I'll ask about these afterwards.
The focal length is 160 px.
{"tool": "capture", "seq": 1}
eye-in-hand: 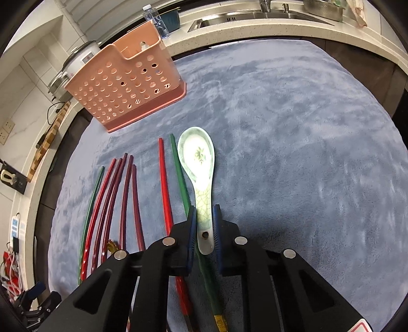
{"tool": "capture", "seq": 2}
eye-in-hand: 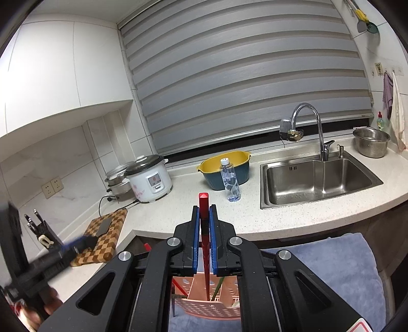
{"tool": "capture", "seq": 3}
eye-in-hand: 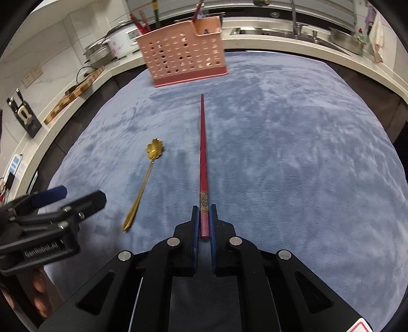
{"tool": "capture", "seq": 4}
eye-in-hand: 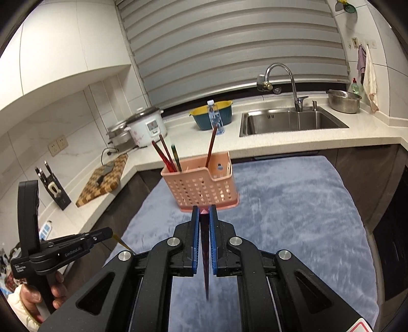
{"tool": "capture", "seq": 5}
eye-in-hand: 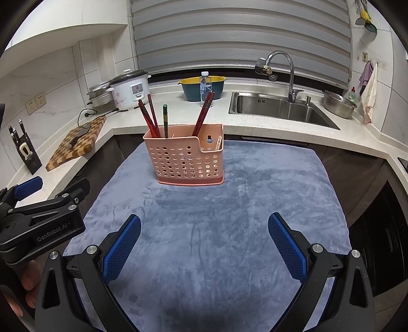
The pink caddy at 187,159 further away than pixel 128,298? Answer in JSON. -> {"answer": true}
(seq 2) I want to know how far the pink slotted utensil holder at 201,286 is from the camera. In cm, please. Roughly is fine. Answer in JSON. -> {"answer_cm": 28}
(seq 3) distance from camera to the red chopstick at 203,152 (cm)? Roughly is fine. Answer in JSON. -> {"answer_cm": 16}
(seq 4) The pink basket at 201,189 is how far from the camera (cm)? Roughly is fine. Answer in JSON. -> {"answer_cm": 41}
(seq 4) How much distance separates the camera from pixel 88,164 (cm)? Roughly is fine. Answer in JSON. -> {"answer_cm": 102}
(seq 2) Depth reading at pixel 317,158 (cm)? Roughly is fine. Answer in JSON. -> {"answer_cm": 73}
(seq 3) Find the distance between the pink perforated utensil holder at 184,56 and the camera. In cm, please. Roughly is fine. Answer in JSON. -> {"answer_cm": 27}
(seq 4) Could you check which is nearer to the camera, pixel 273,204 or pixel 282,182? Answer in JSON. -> {"answer": "pixel 273,204"}
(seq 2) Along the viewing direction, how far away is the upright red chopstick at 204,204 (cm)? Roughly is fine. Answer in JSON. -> {"answer_cm": 11}
